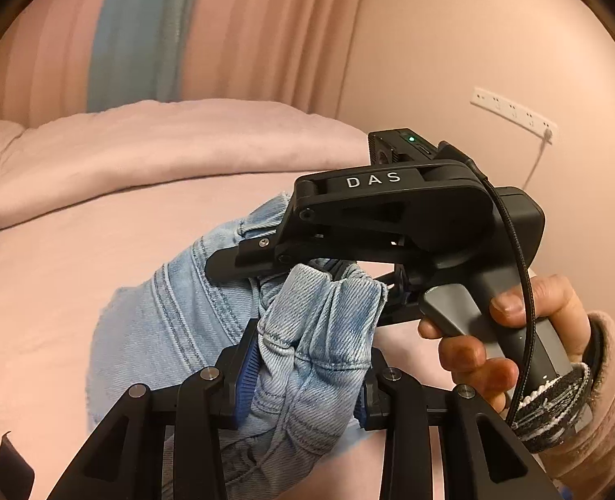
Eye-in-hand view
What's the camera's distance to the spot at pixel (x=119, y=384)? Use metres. Approximately 0.108 metres.
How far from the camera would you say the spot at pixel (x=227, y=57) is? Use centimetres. Approximately 90.6 centimetres.
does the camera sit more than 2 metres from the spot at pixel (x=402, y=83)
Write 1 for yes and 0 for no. 0
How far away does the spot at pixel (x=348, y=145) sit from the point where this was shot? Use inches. Approximately 25.0 inches.
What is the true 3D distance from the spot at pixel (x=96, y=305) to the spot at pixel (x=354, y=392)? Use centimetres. Approximately 24.5 centimetres.
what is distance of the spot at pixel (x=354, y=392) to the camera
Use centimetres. Approximately 7.6 centimetres.
